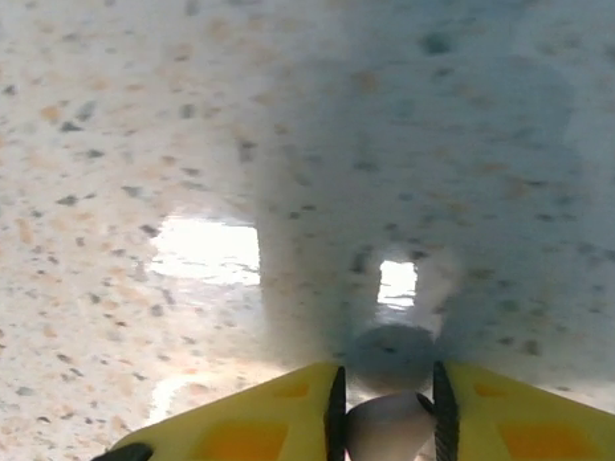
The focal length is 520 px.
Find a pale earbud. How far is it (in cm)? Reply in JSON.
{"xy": [387, 428], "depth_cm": 8.8}
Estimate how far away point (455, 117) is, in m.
0.073
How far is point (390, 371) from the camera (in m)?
0.095
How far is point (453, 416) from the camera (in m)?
0.072
